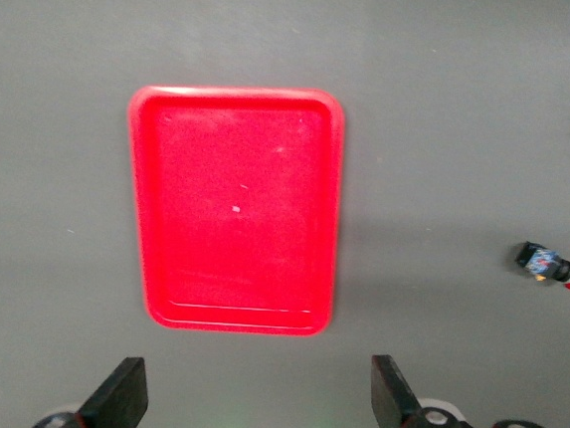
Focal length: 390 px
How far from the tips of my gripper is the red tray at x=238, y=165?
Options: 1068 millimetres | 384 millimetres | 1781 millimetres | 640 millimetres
384 millimetres
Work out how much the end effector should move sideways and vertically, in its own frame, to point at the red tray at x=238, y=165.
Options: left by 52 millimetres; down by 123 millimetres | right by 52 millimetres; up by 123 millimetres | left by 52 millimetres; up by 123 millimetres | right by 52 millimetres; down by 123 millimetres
left by 52 millimetres; up by 123 millimetres
